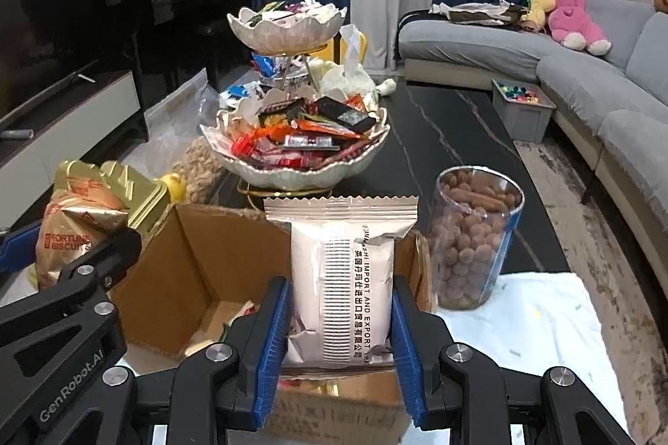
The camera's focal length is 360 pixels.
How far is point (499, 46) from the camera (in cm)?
156.4
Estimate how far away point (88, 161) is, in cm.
124.3
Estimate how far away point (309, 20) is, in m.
0.469
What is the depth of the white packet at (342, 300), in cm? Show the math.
Physical size ≈ 5.1 cm
Edges: (341, 198), (344, 367)
Apparent size = √((344 - 341)² + (367 - 198)²) = 169 px
Distance from the camera = focal length · physical size / apparent size = 360 · 5.1 / 169 = 10.9 cm
